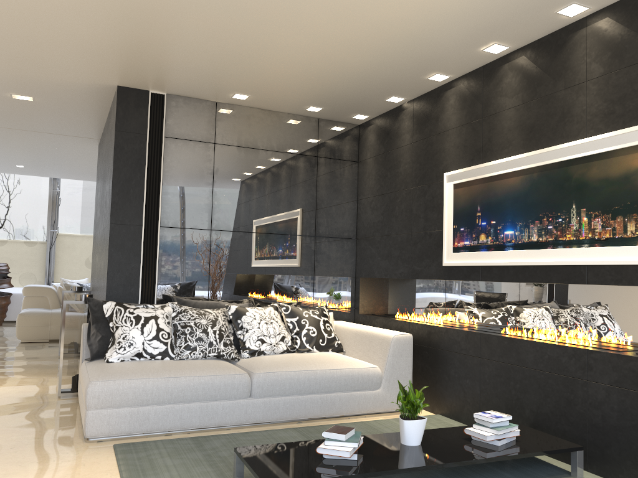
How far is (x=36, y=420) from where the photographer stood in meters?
4.22

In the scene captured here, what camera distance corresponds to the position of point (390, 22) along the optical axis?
12.3ft

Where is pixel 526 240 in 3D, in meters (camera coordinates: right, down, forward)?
(1.48, 0.01, 3.94)

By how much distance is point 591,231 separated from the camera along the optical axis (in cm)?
345

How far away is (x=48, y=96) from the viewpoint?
221 inches

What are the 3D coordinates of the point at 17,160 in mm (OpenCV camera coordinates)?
(-4947, -1282, 9055)

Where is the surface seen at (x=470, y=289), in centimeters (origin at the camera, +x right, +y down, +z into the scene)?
(137, 46, 500)

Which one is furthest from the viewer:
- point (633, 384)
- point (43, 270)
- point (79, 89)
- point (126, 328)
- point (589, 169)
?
point (43, 270)

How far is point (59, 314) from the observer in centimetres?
868

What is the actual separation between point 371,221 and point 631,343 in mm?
2913

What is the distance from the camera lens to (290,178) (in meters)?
5.91

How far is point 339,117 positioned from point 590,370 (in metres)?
3.69

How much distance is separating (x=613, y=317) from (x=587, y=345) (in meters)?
0.27

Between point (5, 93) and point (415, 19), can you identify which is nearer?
point (415, 19)

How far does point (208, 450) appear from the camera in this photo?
3579 mm

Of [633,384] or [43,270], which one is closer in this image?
[633,384]

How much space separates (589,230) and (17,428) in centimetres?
416

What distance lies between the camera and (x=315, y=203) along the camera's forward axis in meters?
6.02

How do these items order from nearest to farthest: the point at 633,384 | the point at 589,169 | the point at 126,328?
the point at 633,384 → the point at 589,169 → the point at 126,328

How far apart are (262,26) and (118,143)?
2068 millimetres

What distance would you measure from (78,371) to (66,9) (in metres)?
3.10

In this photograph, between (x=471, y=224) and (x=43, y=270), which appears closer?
(x=471, y=224)

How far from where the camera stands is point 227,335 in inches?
185
